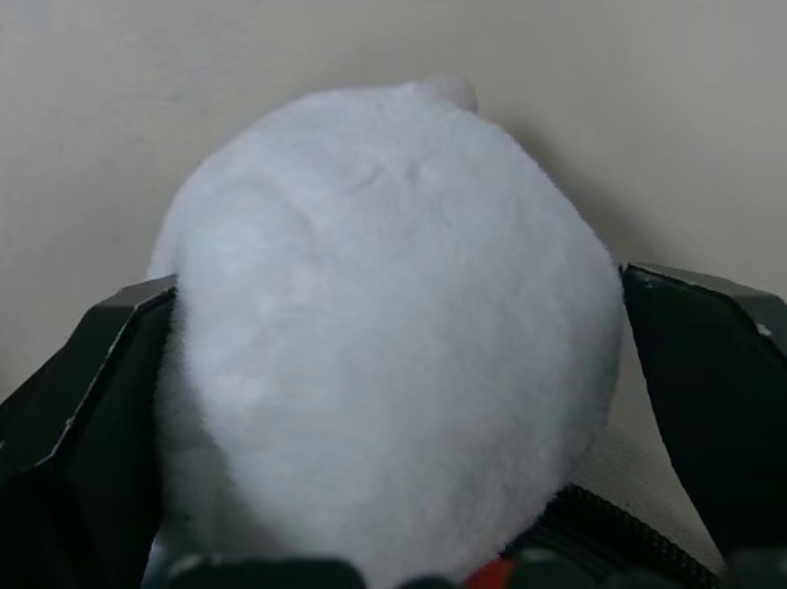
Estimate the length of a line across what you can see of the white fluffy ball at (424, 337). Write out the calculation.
True span ≈ 6.1 cm
Endpoints: (171, 339), (622, 336)
Apparent span = √((622 - 171)² + (339 - 336)²) = 451 px
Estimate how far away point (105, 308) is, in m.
0.079
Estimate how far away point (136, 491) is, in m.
0.072
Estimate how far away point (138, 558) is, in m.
0.070
